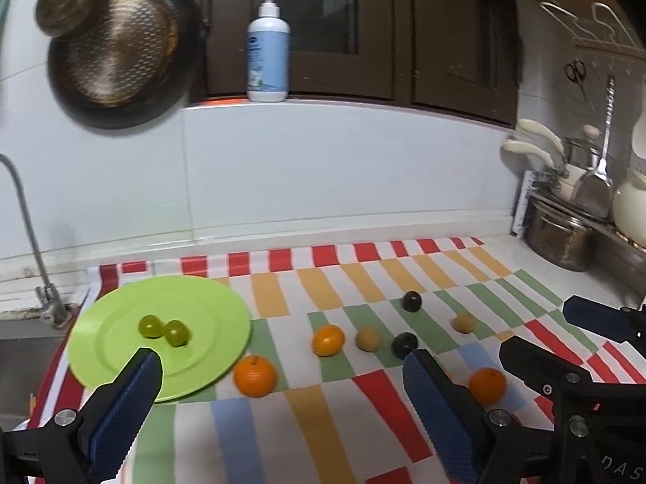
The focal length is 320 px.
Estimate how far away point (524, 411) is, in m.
0.231
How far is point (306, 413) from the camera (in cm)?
26.3
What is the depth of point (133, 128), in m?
0.380
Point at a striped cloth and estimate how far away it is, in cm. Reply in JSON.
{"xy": [318, 481], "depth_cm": 20.3}
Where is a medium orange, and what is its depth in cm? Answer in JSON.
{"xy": [255, 373], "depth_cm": 27.1}
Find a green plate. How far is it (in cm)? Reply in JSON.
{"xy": [105, 338], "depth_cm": 33.1}
